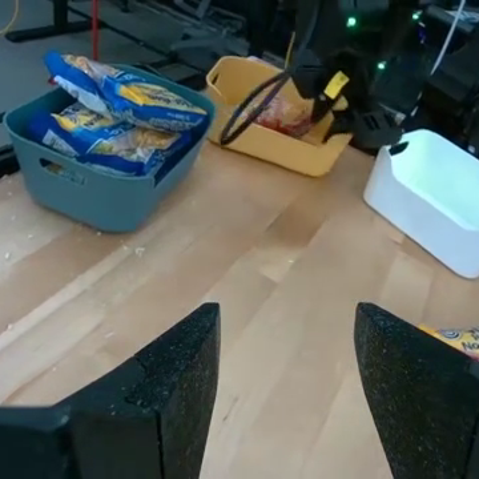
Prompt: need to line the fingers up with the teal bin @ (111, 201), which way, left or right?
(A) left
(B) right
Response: A

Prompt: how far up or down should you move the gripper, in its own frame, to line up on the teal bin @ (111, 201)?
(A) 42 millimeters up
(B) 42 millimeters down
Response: B

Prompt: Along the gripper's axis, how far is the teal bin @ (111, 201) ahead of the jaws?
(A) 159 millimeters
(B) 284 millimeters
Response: B

